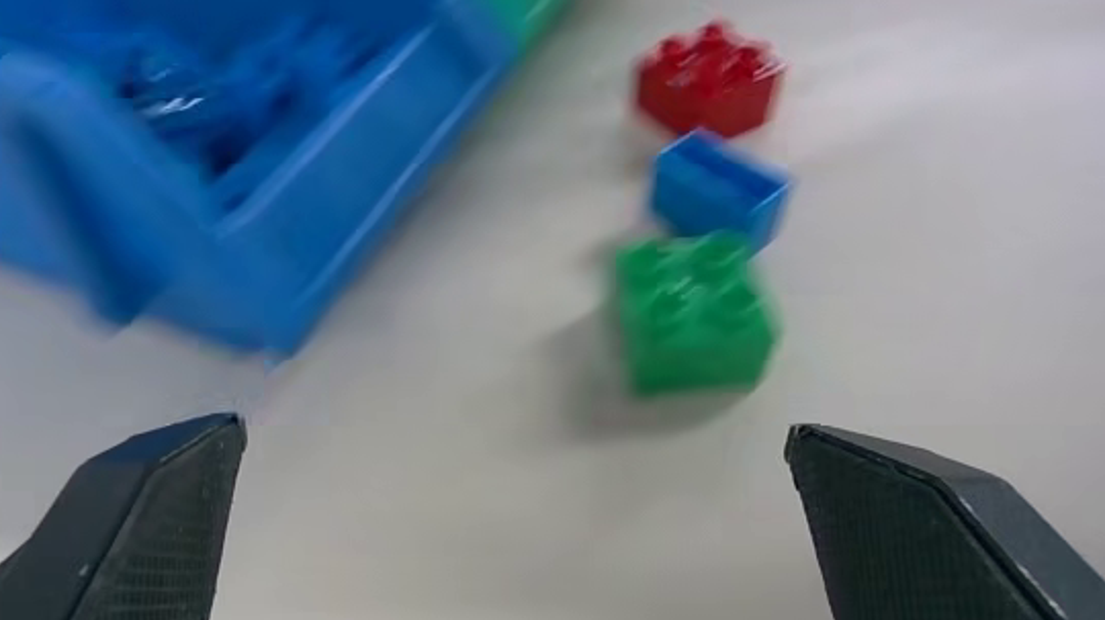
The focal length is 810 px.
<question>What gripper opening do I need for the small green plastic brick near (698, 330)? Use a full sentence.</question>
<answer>For the small green plastic brick near (698, 330), the width is 1.3 inches.</answer>
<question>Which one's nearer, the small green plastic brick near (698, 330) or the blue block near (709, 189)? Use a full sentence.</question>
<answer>Of the small green plastic brick near (698, 330) and the blue block near (709, 189), the shallower in depth is the small green plastic brick.</answer>
